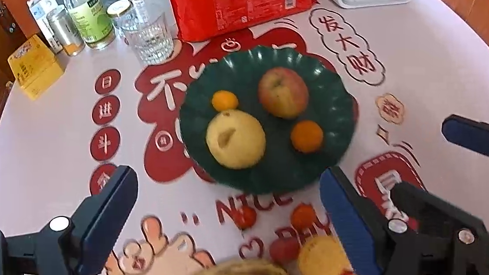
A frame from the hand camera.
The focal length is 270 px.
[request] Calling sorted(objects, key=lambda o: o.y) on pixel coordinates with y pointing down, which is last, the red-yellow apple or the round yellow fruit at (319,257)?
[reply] the round yellow fruit
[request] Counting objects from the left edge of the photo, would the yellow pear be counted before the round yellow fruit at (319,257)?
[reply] yes
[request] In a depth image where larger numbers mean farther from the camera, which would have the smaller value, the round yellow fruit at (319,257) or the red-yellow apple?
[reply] the round yellow fruit
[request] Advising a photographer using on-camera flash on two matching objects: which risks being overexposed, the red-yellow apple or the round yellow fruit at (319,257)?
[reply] the round yellow fruit
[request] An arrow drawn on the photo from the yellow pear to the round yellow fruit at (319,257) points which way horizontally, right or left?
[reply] right
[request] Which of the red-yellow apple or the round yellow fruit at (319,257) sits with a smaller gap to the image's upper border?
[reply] the red-yellow apple
